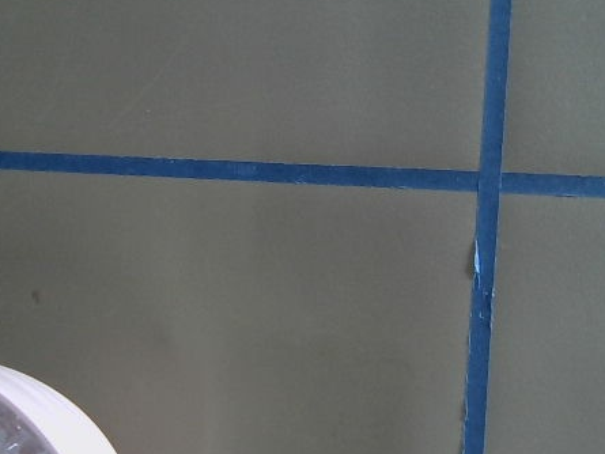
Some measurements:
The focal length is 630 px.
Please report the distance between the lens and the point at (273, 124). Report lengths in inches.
12.8
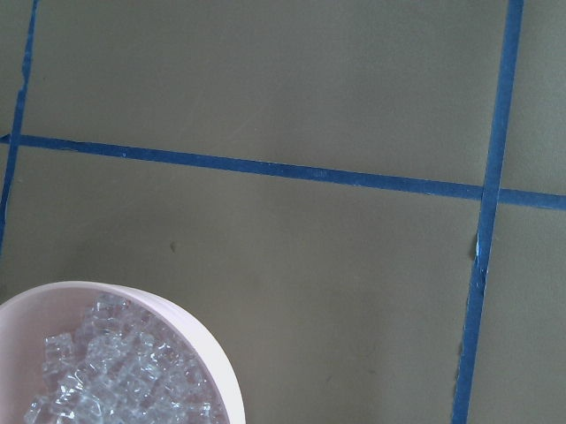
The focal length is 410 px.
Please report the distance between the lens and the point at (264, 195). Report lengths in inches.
12.7
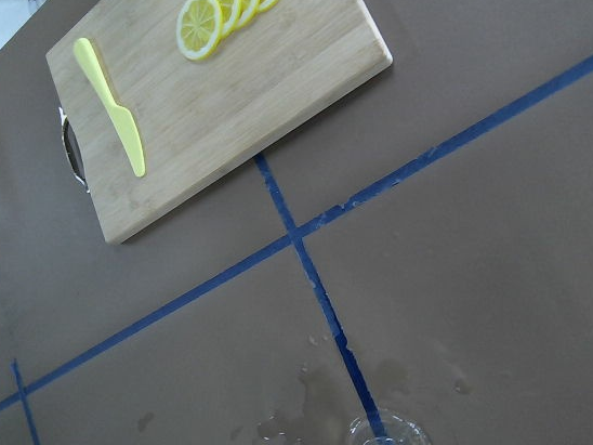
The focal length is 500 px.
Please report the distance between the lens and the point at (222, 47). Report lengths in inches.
18.0
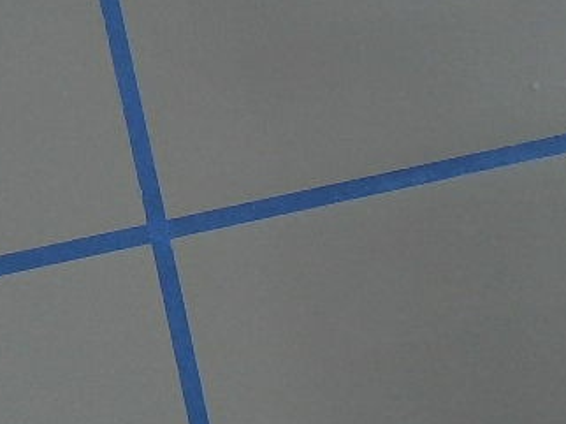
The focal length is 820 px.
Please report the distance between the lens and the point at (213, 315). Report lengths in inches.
16.5
